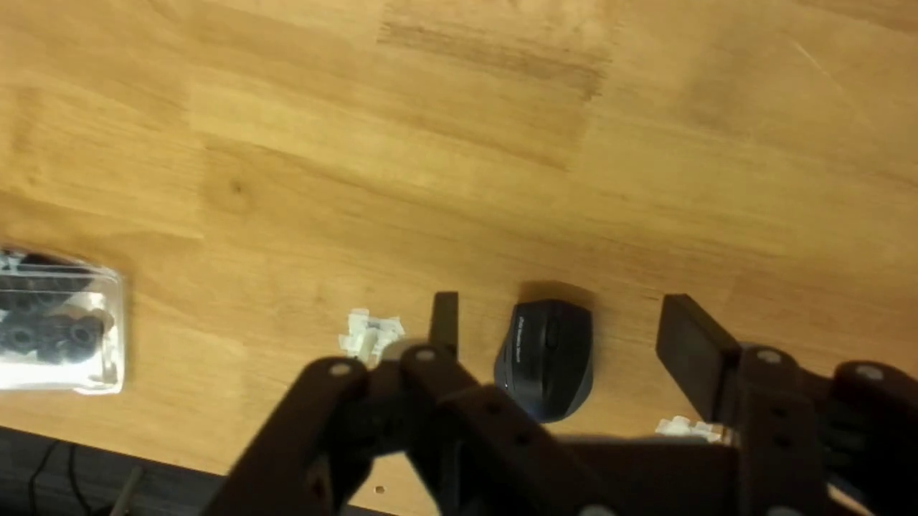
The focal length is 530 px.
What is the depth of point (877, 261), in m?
0.344
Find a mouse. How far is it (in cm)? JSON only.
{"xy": [548, 358], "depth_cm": 35.0}
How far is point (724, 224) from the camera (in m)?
0.341
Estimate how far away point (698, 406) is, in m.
0.140
